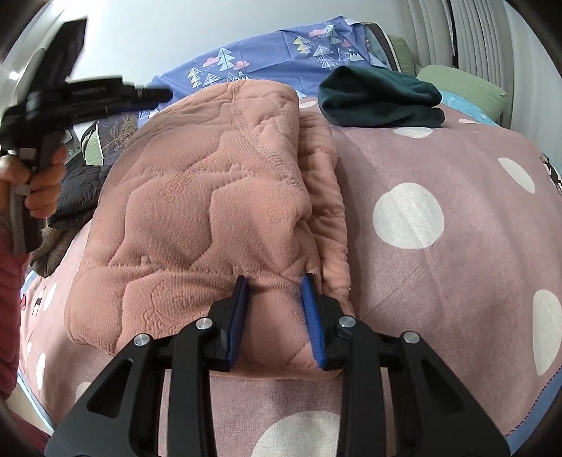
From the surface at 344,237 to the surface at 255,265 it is 6 centimeters.
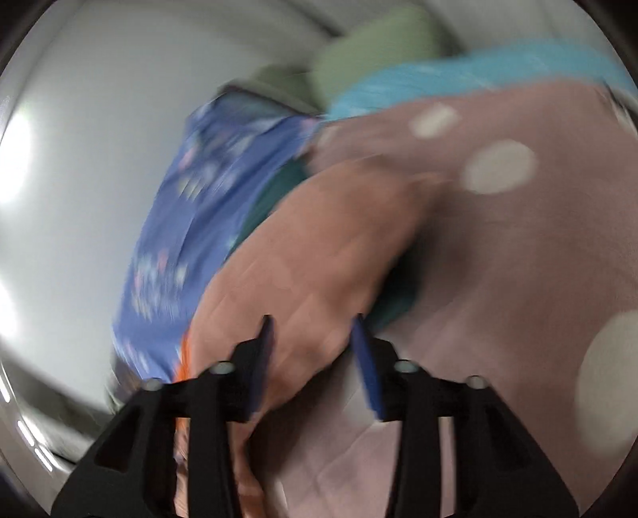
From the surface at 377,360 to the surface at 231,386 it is 5 centimeters.
